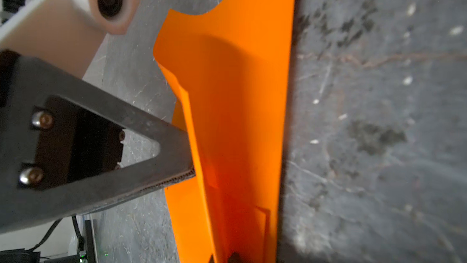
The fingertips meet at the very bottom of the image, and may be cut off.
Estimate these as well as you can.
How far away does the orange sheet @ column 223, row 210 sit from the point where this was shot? 94 millimeters.
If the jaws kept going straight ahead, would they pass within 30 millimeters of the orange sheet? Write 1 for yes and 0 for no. 1
